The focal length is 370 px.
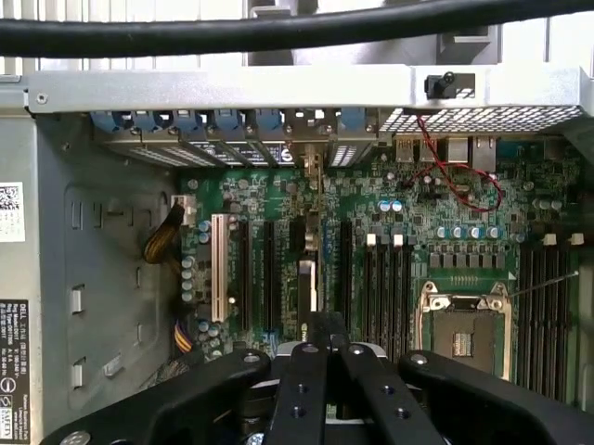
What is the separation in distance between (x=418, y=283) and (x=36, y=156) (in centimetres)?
26.3

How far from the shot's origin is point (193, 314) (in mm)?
296

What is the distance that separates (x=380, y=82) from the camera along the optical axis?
14.4 cm

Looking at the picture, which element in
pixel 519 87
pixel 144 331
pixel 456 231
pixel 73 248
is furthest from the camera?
pixel 456 231

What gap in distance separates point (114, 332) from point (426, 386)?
0.19m

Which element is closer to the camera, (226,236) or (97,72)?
(97,72)

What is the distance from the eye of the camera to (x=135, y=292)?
24.7cm

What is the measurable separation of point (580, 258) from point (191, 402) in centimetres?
32.1

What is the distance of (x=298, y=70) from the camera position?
0.475 ft

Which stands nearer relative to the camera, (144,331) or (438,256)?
(144,331)

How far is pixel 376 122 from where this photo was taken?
18.5cm

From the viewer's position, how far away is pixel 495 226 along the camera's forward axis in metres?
0.29

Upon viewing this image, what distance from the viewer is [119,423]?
0.247 ft

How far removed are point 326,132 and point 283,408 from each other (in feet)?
0.46

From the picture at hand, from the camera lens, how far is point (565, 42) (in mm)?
304

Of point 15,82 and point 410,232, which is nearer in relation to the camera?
point 15,82

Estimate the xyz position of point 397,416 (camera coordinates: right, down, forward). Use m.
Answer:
(0.022, 0.041, 0.077)

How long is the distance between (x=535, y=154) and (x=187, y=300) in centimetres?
30.3

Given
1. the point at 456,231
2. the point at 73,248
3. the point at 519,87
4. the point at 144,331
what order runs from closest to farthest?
the point at 519,87, the point at 73,248, the point at 144,331, the point at 456,231

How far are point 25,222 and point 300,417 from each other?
14.9 cm

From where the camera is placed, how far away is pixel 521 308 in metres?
0.29

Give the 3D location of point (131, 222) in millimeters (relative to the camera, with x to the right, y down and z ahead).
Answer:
(-109, -3, 240)

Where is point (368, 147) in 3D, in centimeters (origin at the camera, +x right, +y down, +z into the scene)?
(4.2, -4.5, 21.0)
